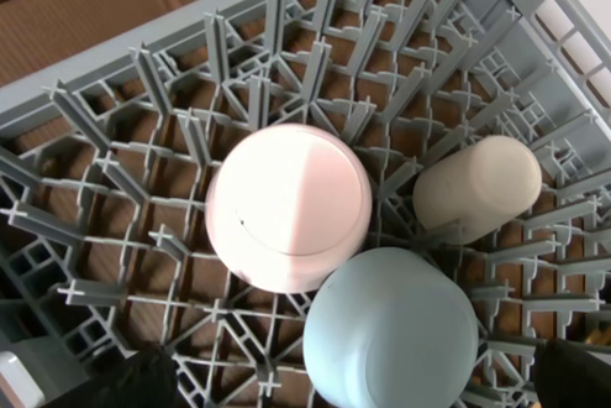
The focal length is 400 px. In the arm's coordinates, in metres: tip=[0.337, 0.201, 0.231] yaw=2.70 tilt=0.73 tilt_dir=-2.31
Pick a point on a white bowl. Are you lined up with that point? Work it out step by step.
White bowl: pixel (286, 207)
Going straight down, the gripper lands at: (271, 332)
Offset right in the picture ~ -0.001 m
Offset up in the picture ~ 0.077 m
Picture right, in the arm's axes = (cos(yaw), sin(yaw)) = (cos(2.70), sin(2.70)) = (-0.904, 0.427)
Picture up, in the arm's axes = (-sin(yaw), cos(yaw)) = (-0.427, -0.904)
Move = offset right * picture right + offset up * picture up = -0.001 * (-0.904, 0.427) + 0.077 * (-0.427, -0.904) = (-0.032, -0.070) m
New position = tip + move = (0.337, 0.201) + (-0.032, -0.070) = (0.305, 0.131) m
Distance to move = sqrt((-0.032)**2 + (-0.070)**2) = 0.077 m
Lined up (within 0.02 m)? 0.077 >= 0.02, so no
